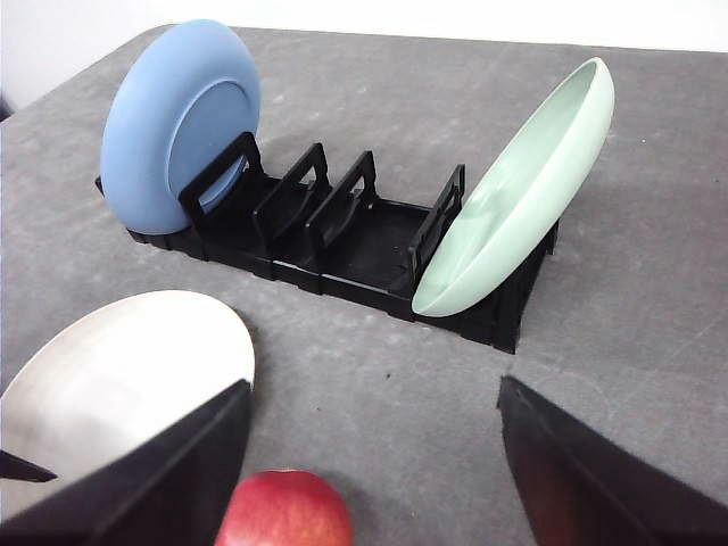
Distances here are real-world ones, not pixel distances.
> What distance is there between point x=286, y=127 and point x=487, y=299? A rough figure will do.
39 centimetres.
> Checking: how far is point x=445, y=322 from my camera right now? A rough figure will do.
39 centimetres.
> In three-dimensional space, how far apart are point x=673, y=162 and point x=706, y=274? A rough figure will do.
14 centimetres.
